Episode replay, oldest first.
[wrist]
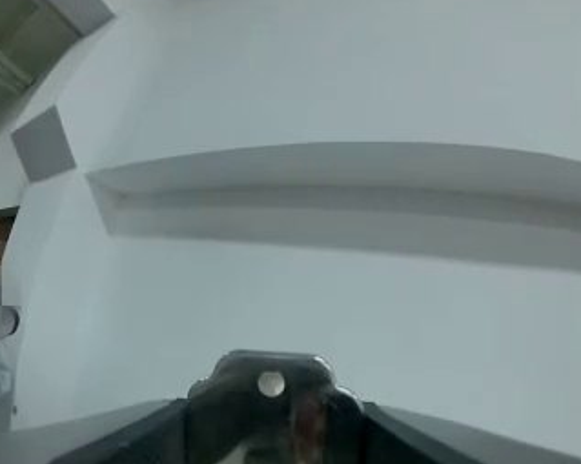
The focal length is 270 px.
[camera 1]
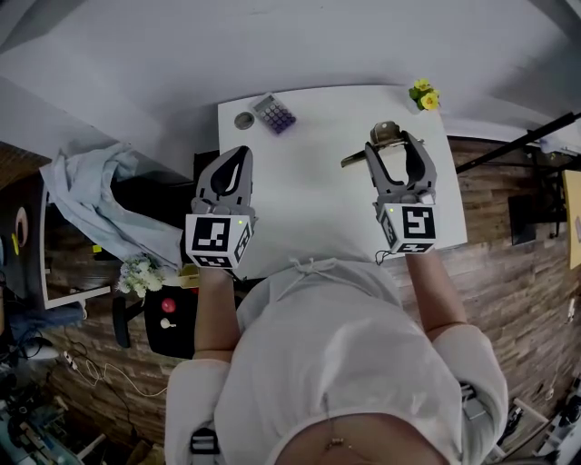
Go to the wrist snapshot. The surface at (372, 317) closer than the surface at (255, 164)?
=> yep
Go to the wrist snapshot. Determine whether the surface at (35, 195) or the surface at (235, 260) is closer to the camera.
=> the surface at (235, 260)
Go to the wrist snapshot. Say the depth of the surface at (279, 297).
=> around 57 cm
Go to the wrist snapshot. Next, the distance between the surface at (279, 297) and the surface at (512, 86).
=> around 65 cm
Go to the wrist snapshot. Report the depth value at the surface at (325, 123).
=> around 52 cm
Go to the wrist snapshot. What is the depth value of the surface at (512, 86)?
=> around 44 cm
